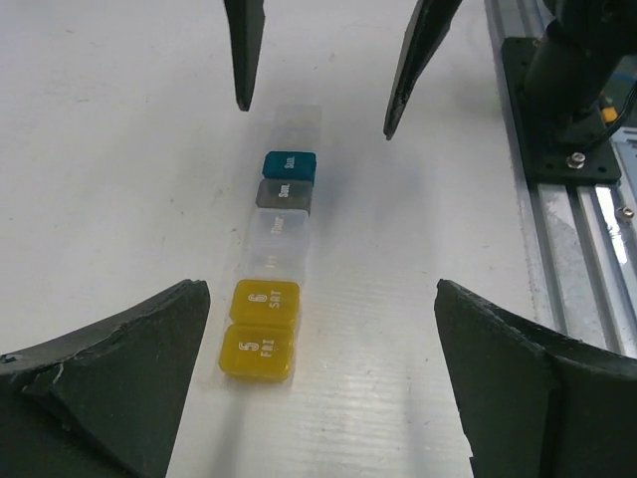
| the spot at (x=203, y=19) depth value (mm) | 471 |
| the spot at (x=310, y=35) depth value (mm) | 441 |
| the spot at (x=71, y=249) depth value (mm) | 295 |
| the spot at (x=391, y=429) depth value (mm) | 217 |
